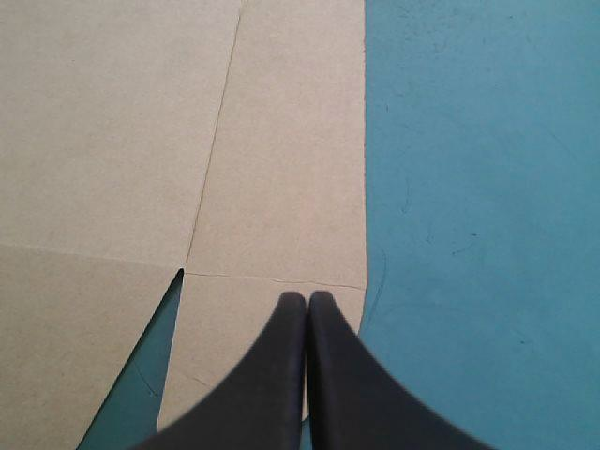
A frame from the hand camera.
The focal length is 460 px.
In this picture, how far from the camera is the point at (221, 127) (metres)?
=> 0.307
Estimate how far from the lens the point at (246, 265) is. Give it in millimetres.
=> 258
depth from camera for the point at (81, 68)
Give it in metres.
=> 0.323
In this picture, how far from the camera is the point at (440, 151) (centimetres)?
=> 31.1
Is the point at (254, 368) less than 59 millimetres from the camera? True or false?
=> false
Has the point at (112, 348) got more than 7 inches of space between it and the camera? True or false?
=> true
